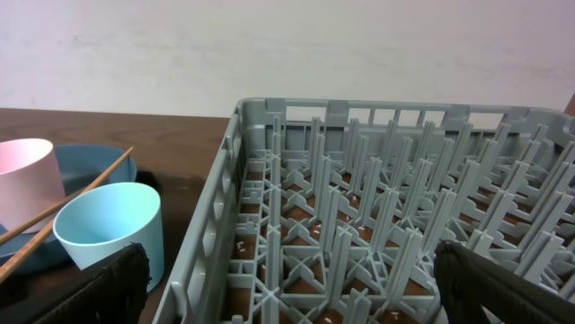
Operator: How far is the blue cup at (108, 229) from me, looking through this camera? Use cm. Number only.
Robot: 26.4
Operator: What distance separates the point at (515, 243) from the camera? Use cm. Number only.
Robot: 32.8
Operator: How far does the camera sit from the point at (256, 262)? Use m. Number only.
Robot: 0.280
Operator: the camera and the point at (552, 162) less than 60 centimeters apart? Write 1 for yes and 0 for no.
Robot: 1
